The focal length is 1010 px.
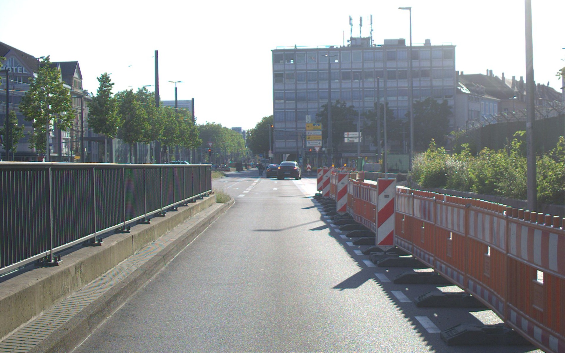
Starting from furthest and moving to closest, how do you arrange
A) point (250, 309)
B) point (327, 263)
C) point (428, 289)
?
point (327, 263) → point (428, 289) → point (250, 309)

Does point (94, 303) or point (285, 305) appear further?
point (285, 305)

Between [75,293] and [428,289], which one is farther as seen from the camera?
[428,289]

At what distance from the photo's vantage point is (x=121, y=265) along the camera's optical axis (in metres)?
12.6

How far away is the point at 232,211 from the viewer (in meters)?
30.9

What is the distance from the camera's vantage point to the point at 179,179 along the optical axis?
21.7 meters

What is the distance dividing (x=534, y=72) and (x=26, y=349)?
13.1 metres

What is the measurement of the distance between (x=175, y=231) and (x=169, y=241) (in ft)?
6.13

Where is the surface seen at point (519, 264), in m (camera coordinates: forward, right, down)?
(8.17, 1.94, 0.74)

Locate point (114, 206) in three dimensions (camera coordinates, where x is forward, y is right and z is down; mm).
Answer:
(13413, -2214, 444)

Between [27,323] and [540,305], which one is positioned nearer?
[540,305]

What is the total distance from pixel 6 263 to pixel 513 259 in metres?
4.17

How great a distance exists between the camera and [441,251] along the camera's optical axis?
12.8m

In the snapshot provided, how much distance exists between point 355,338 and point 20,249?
2973 millimetres

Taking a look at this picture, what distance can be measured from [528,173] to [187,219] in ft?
24.9

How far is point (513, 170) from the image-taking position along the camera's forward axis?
76.1 ft

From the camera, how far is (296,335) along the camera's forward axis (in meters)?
8.87

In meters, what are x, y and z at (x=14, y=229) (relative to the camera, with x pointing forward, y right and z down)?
(8.48, -2.24, 0.47)

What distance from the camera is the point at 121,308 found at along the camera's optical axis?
1014 cm

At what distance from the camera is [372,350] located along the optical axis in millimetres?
8072

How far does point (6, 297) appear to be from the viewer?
763 cm

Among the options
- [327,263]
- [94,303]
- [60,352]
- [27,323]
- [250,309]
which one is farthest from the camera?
[327,263]

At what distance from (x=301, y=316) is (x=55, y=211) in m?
2.63
